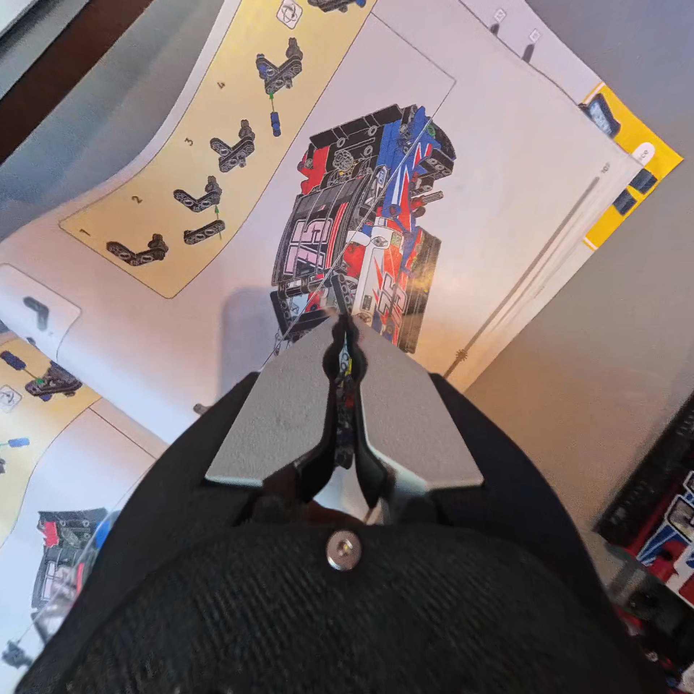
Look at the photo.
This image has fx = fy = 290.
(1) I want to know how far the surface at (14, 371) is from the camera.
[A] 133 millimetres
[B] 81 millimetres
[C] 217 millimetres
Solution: [A] 133 millimetres
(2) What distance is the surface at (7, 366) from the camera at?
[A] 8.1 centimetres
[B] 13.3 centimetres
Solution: [B] 13.3 centimetres
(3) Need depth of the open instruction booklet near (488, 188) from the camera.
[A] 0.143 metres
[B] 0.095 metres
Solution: [A] 0.143 metres
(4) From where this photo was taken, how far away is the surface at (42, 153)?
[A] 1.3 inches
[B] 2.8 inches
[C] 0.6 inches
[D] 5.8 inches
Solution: [D] 5.8 inches
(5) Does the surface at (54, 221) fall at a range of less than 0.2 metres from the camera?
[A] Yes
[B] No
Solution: [A] Yes
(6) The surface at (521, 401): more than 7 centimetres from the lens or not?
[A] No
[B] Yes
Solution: [B] Yes
